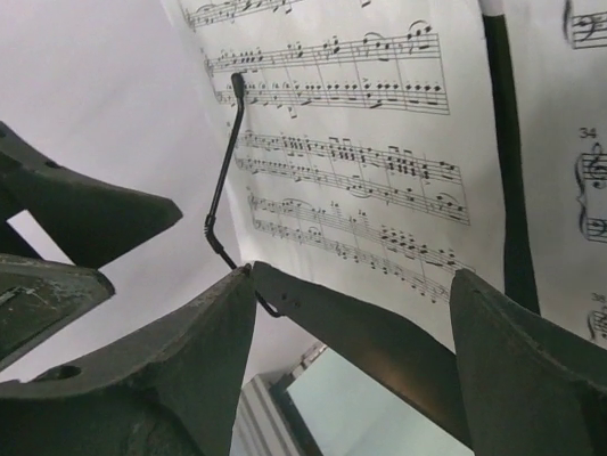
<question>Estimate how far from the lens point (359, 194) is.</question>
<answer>around 221 mm</answer>
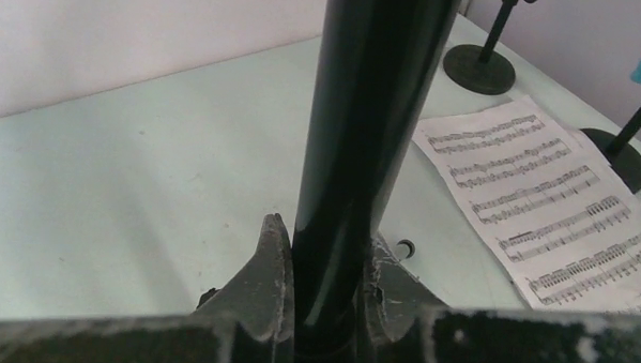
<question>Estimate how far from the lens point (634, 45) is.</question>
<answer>around 650 mm</answer>
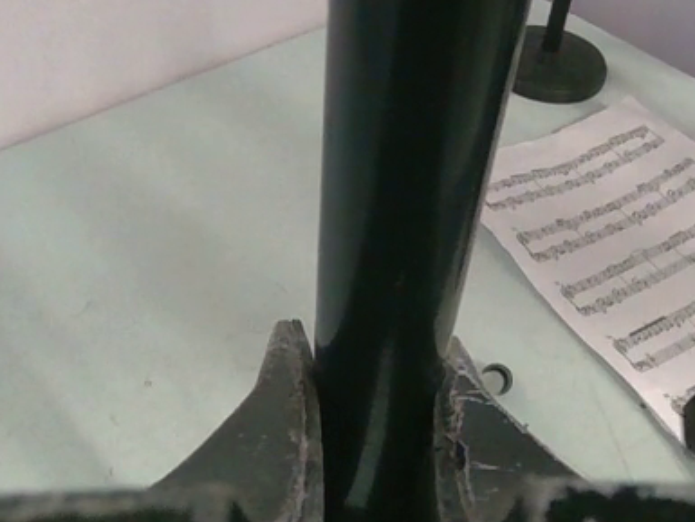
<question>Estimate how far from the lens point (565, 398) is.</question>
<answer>around 461 mm</answer>
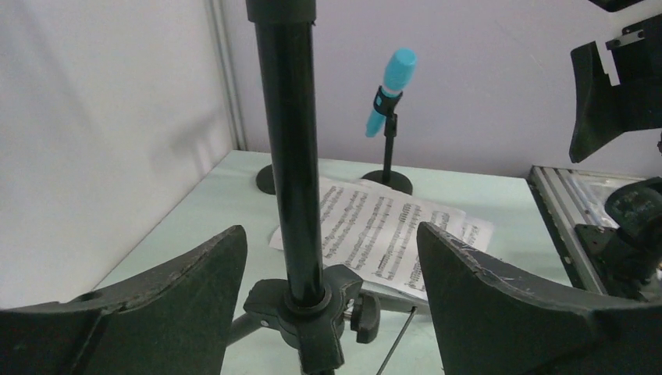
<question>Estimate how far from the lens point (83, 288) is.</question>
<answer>around 487 mm</answer>
